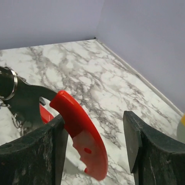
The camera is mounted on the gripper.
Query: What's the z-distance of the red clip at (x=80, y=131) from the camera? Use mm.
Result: 119 mm
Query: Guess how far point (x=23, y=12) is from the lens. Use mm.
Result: 658 mm
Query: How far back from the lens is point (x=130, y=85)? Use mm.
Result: 701 mm
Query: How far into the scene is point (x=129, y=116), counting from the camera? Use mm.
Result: 127 mm
